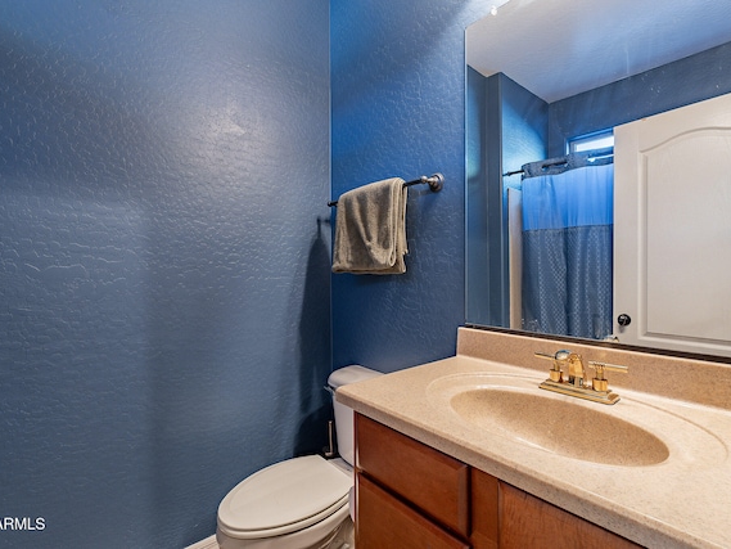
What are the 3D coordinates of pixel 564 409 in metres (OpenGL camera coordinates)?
(0.46, -0.31, -0.78)

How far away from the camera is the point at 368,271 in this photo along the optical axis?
4.57ft

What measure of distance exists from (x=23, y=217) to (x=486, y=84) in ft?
5.13

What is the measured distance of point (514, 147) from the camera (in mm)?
1087

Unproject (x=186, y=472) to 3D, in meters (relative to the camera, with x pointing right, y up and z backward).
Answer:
(-0.72, -0.80, -1.36)

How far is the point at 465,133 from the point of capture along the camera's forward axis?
119 cm

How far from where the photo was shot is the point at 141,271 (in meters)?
1.26

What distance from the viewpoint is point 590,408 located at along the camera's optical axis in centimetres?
75

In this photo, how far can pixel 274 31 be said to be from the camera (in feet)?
5.21

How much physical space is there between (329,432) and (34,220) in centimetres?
141

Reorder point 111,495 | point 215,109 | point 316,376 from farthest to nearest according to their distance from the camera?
point 316,376 → point 215,109 → point 111,495

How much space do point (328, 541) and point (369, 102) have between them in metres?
1.74

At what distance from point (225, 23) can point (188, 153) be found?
24.1 inches

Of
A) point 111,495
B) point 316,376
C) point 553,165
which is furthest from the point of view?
point 316,376

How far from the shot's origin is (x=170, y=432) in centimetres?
132

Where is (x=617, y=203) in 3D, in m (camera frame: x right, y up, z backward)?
(0.63, 0.18, -0.86)

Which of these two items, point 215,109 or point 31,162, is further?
point 215,109

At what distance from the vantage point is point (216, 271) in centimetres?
143

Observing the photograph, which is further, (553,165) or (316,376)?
(316,376)

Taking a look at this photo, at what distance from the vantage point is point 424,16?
1311 mm

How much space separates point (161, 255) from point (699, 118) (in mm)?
1639

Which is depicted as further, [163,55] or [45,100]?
[163,55]

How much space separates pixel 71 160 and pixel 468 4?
147cm
